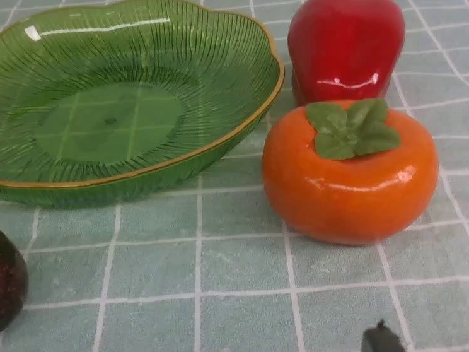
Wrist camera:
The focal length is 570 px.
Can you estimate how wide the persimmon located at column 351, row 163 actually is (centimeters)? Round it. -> 9 cm
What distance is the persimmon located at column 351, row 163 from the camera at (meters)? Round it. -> 0.27 m
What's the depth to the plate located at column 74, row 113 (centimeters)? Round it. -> 43 cm
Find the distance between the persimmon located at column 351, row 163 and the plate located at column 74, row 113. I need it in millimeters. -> 237 mm
